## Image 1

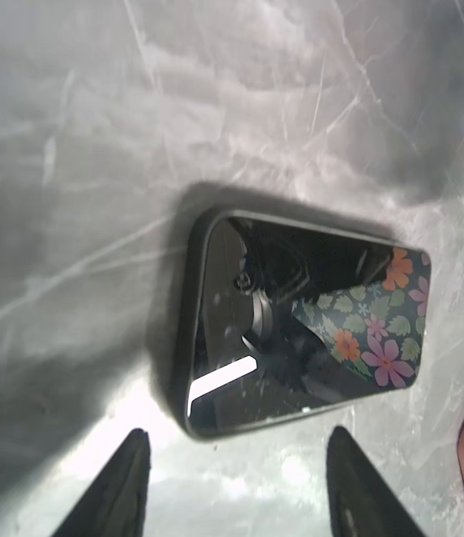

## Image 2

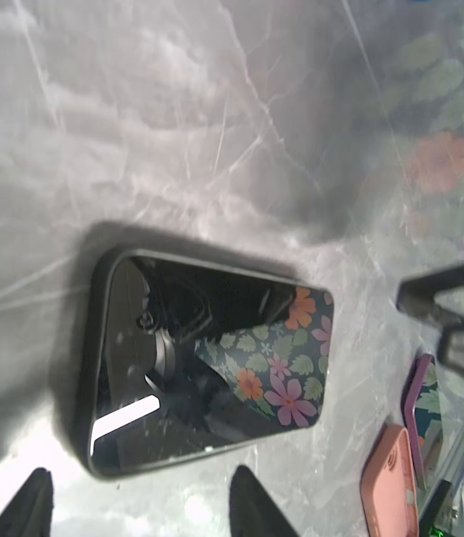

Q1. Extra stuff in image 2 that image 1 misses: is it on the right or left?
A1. Right

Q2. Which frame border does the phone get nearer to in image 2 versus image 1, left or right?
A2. Left

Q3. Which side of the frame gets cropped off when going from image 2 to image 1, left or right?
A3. Right

